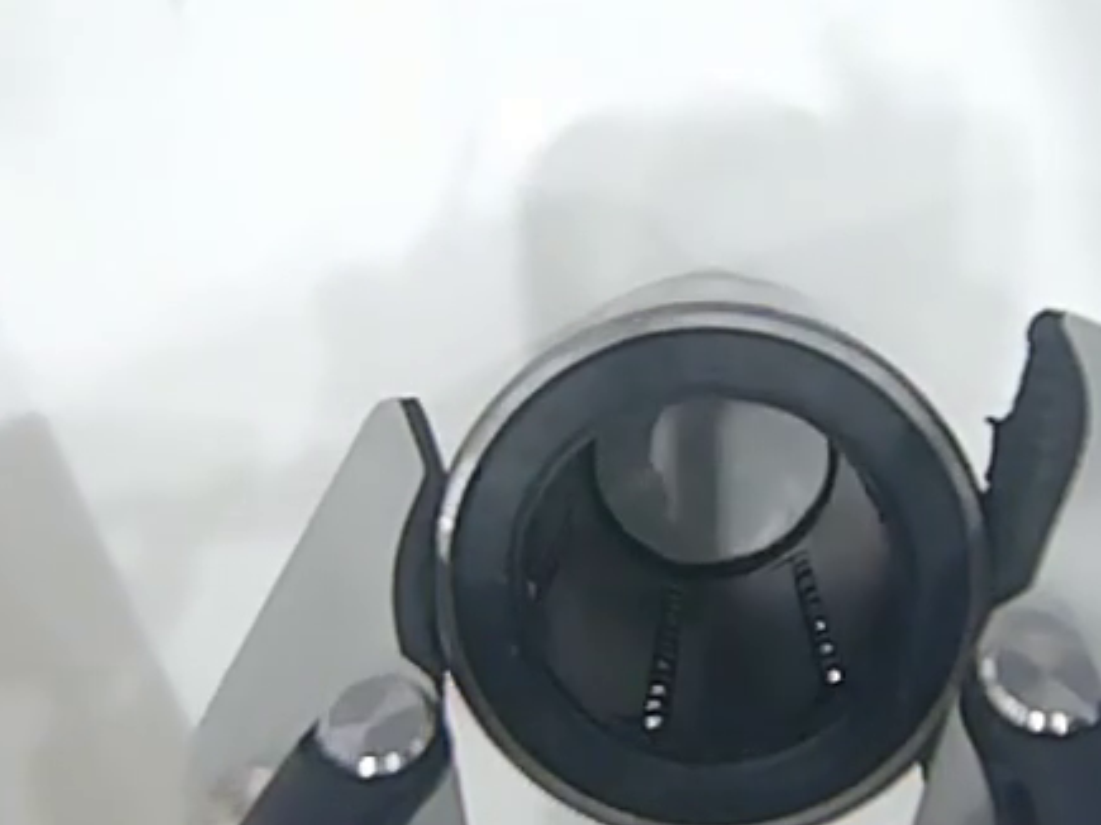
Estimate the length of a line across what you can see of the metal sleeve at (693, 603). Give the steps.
Physical size: about 4.9 cm
Endpoints: (606, 824), (805, 321)
Size in the image = sqrt((805 - 606)^2 + (824 - 321)^2) = 541 px
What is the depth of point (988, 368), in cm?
17.7
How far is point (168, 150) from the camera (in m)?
0.17
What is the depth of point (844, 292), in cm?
17.5
